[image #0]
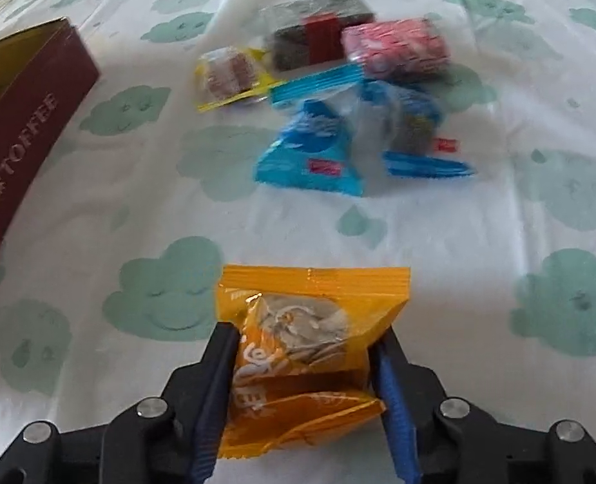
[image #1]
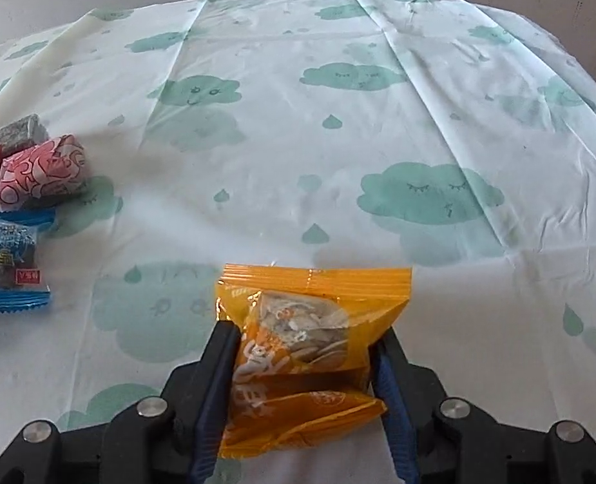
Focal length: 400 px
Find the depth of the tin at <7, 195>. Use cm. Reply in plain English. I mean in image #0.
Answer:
I'd estimate 18.0cm.
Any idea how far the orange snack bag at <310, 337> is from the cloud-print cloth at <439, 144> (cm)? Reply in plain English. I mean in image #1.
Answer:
I'd say 15.4cm.
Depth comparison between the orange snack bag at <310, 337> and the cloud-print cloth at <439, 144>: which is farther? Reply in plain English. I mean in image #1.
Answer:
The cloud-print cloth is the farther one.
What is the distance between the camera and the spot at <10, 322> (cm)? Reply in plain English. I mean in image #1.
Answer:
About 13.7cm.
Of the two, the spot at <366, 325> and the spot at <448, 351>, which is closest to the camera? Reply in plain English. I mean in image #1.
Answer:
Should be the spot at <366, 325>.
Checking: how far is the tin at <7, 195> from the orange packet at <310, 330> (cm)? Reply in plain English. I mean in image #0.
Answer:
approx 19.4cm
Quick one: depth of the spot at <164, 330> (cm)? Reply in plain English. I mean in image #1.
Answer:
It's 13.8cm away.
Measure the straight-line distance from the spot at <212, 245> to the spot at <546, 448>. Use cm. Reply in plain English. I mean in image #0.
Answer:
~13.4cm
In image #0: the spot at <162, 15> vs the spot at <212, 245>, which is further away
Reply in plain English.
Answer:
The spot at <162, 15> is further away.
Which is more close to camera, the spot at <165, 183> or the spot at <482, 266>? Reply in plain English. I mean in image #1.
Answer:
That would be the spot at <482, 266>.
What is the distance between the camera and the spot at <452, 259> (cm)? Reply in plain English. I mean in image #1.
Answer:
15.7cm from the camera.
